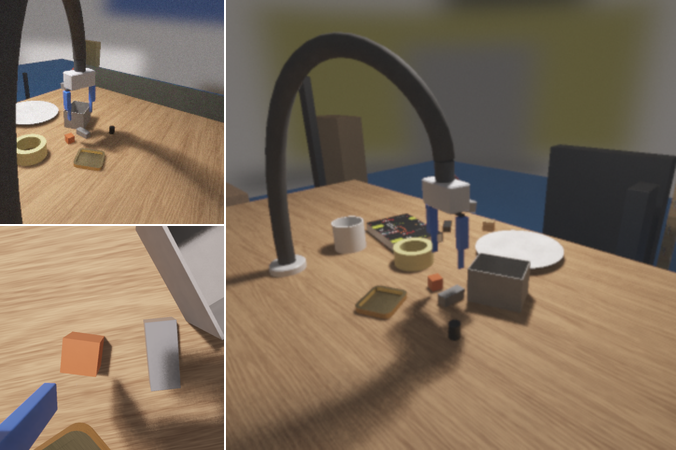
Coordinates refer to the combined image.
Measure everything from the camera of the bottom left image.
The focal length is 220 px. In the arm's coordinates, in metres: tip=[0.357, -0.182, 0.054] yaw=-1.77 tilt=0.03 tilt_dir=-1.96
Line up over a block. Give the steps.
Block: pixel (162, 353)
Going straight down, the gripper lands at: (144, 349)
Offset right in the image ~ 0.013 m
Offset up in the image ~ 0.004 m
Image right, in the arm's axes = (cos(yaw), sin(yaw)) = (cos(-1.77), sin(-1.77)) = (-0.198, -0.980)
Image up, in the arm's axes = (-sin(yaw), cos(yaw)) = (0.980, -0.198)
Move = offset right * image right + offset up * image up = 0.013 * (-0.198, -0.980) + 0.004 * (0.980, -0.198) = (0.001, -0.014) m
Goal = tip + move = (0.357, -0.182) + (0.001, -0.014) = (0.358, -0.196) m
Length of the move = sqrt(0.001**2 + (-0.014)**2) = 0.014 m
Already lined up (within 0.02 m)? 0.014 < 0.02, so yes
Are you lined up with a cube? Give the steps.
Cube: pixel (81, 354)
Going straight down, the gripper lands at: (144, 349)
Offset right in the image ~ -0.051 m
Offset up in the image ~ 0.003 m
Image right, in the arm's axes = (cos(yaw), sin(yaw)) = (cos(-1.77), sin(-1.77)) = (-0.198, -0.980)
Image up, in the arm's axes = (-sin(yaw), cos(yaw)) = (0.980, -0.198)
Move = offset right * image right + offset up * image up = -0.051 * (-0.198, -0.980) + 0.003 * (0.980, -0.198) = (0.013, 0.049) m
Goal = tip + move = (0.357, -0.182) + (0.013, 0.049) = (0.370, -0.133) m
Length of the move = sqrt(0.013**2 + 0.049**2) = 0.051 m
Lined up (within 0.02 m)? 0.051 >= 0.02, so no
